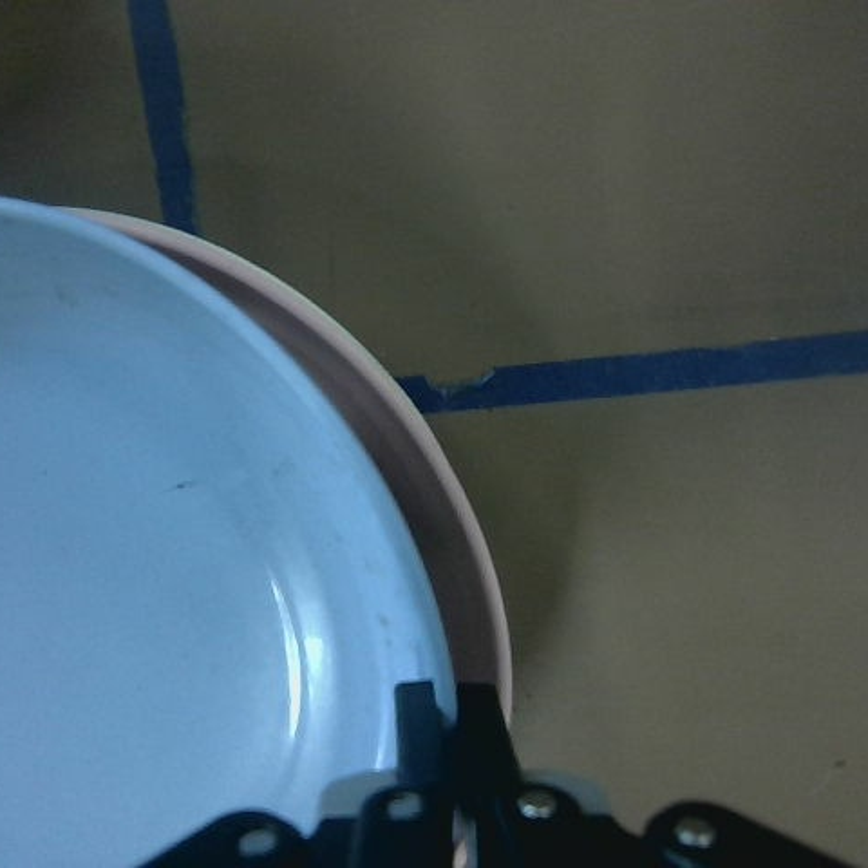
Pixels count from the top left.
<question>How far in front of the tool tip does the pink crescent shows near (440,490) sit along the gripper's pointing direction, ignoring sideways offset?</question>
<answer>Something like 0.04 m.</answer>
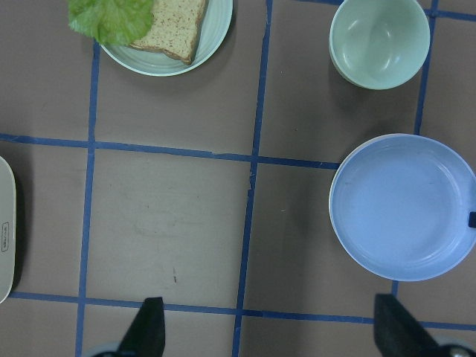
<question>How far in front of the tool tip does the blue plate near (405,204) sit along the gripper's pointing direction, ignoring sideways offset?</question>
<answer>Something like 0.36 m.</answer>
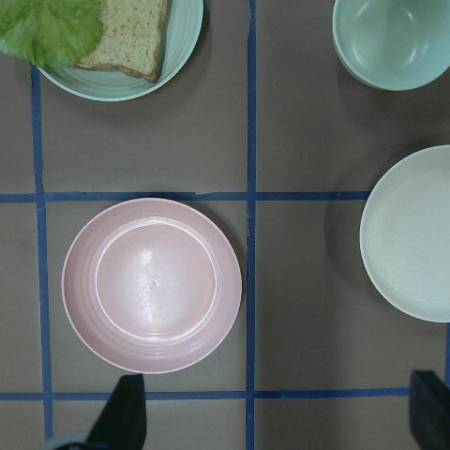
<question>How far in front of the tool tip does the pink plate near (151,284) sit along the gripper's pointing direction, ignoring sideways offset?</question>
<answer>Something like 0.34 m.</answer>
